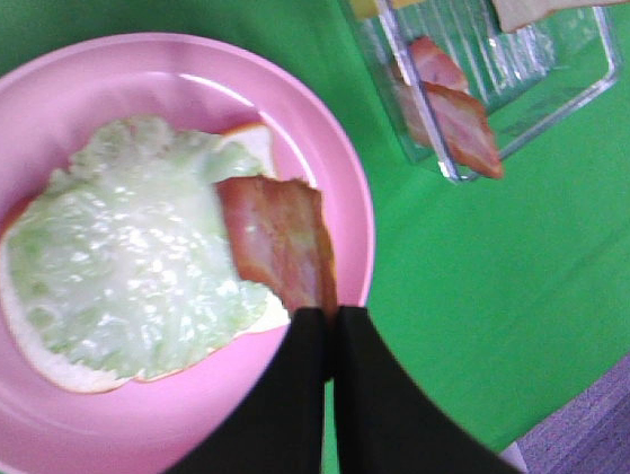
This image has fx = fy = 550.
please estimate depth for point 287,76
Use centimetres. Approx. 25.8 cm.
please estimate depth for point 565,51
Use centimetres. Approx. 36.6 cm.
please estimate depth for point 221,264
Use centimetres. Approx. 26.5 cm.
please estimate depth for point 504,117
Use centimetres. Approx. 35.1 cm.
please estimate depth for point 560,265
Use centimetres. Approx. 40.1 cm.
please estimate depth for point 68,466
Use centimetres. Approx. 25.9 cm.
